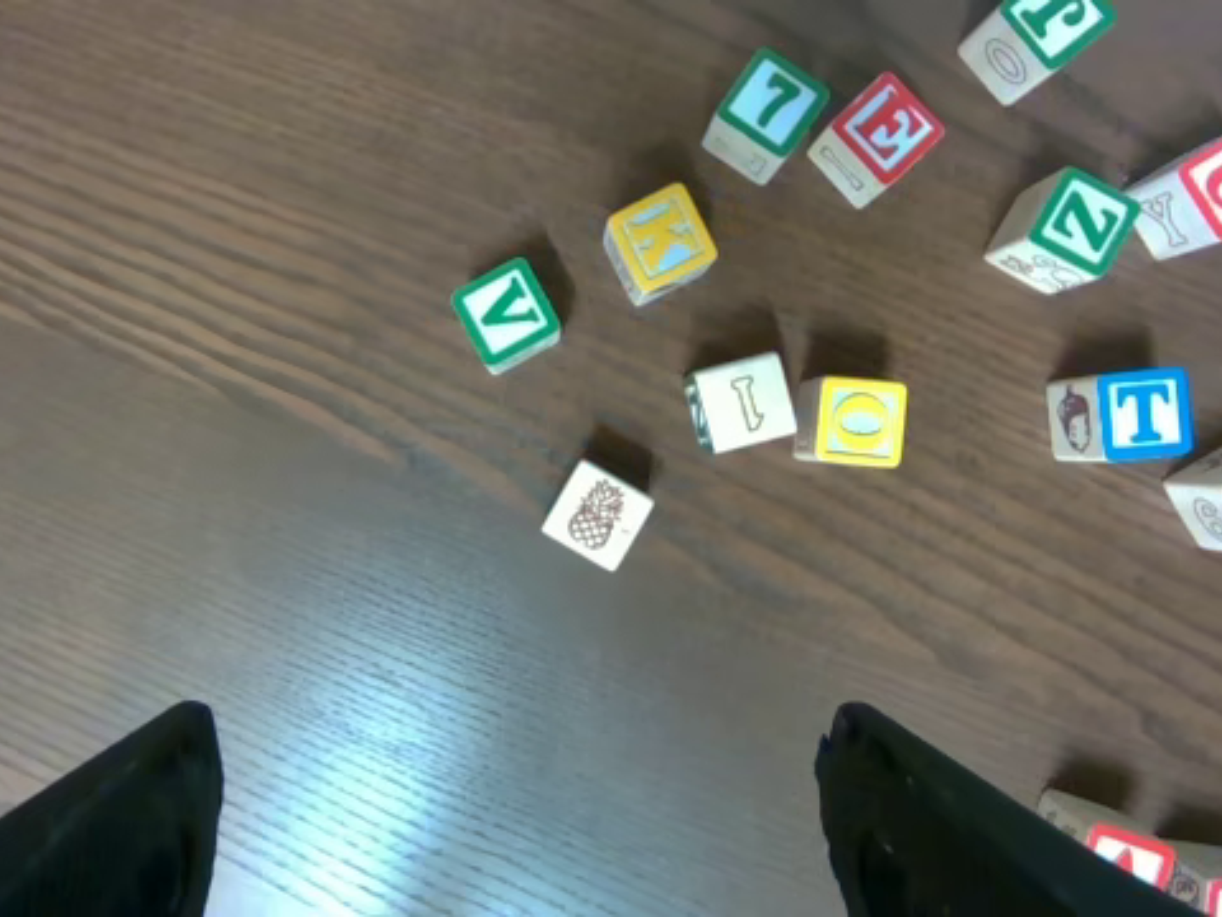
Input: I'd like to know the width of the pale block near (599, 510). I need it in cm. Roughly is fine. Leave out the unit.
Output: 3
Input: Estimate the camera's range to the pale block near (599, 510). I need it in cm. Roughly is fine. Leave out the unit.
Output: 29
